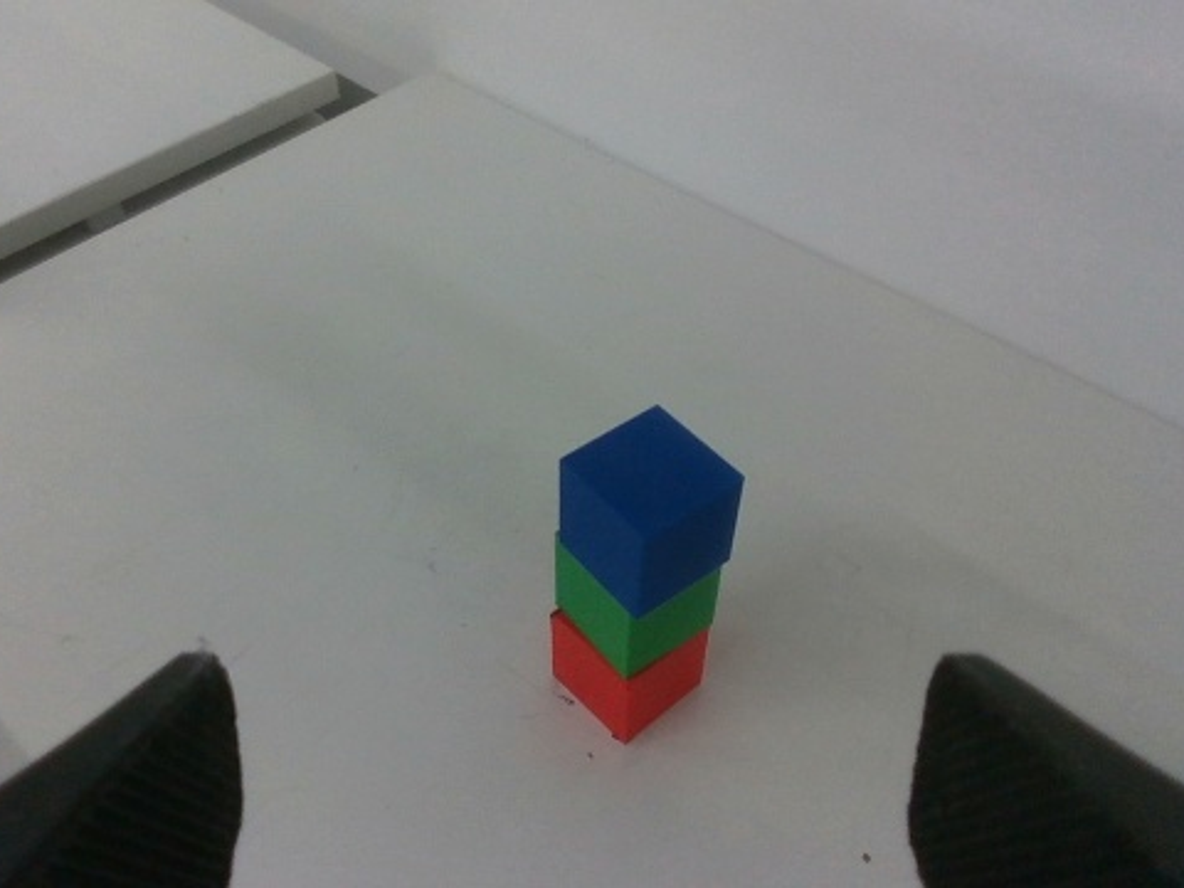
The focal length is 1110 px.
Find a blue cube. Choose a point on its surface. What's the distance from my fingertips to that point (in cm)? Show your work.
Where the fingertips would meet: at (568, 749), depth ≈ 11.9 cm
Blue cube: at (649, 489), depth ≈ 41.5 cm
Ahead = object depth - fingertip depth = 41.5 - 11.9 = 29.6 cm
Right of the fingertips ≈ 4.9 cm
Down from the fingertips ≈ -1.7 cm
Distance = sqrt(ahead^2 + right^2 + down^2) = sqrt(29.6^2 + 4.9^2 + (-1.7)^2) = 30.1 cm
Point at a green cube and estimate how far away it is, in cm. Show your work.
Position in the image: (632, 640)
Edge pixels: (558, 601), (701, 629)
Size in the image = sqrt((701 - 558)^2 + (629 - 601)^2) = 146 px
Real size ≈ 6.2 cm
Distance from the camera = focal length * real size / size in the image = 1110 * 6.2 / 146 = 47.1 cm
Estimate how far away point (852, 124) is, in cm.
69.1
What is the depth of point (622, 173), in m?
0.831
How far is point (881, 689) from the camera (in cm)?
52.1
